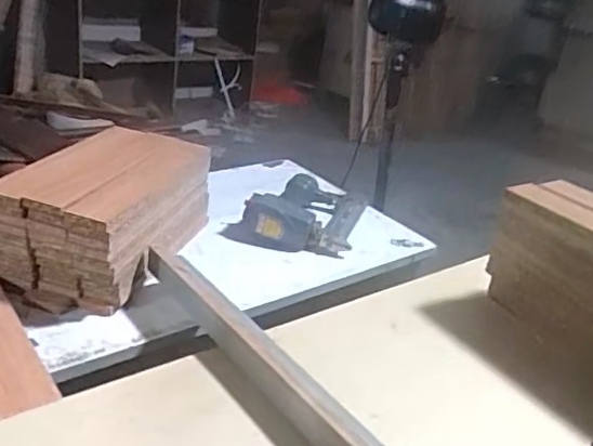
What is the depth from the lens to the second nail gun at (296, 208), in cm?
103.0
